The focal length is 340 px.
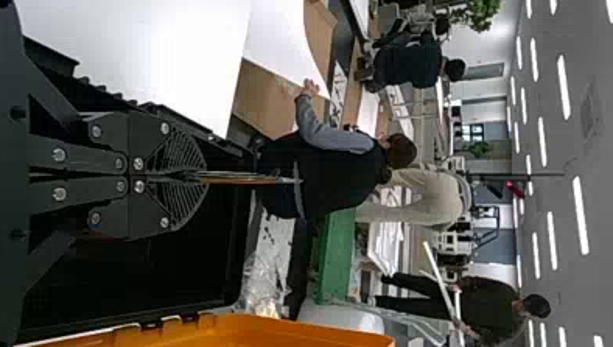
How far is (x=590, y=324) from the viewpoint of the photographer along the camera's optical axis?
4.923 metres

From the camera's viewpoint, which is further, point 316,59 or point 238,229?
point 316,59

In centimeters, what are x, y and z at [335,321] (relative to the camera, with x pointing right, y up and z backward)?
(18.0, -92.5, -210.7)

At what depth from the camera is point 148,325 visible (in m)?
0.279

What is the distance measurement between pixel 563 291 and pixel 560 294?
20.5cm

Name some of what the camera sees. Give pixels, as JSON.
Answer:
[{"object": "thin shaft", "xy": [246, 179]}]

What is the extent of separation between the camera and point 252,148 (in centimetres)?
190.1

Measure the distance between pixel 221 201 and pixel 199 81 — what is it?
9.14 inches

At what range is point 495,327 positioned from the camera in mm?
3310

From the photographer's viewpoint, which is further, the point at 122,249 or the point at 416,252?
the point at 416,252

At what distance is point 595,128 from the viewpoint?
177.86 inches

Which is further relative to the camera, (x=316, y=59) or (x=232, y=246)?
(x=316, y=59)

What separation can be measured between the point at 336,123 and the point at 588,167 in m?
4.234

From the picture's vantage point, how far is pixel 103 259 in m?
0.389

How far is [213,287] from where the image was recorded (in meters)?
0.375

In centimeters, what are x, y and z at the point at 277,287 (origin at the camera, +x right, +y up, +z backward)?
(-17.3, -68.6, -204.2)

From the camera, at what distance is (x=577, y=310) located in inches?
214.32

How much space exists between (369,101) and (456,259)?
6.278m
